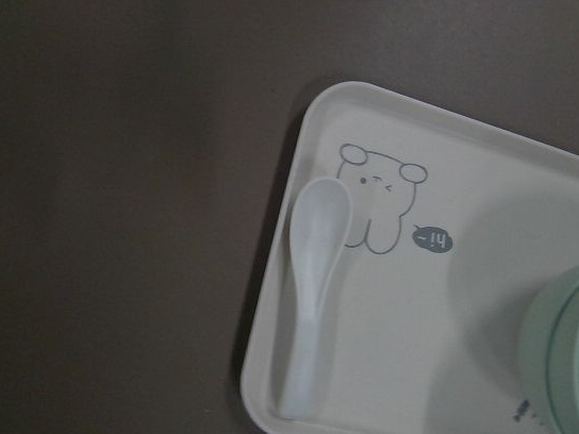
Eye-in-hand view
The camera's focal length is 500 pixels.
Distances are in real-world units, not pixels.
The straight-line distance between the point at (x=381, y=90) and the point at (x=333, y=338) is 157mm.
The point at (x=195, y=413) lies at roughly 290mm from the camera.
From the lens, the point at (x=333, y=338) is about 308mm away.
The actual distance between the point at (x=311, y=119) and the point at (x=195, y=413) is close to 189mm.
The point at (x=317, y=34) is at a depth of 308mm.
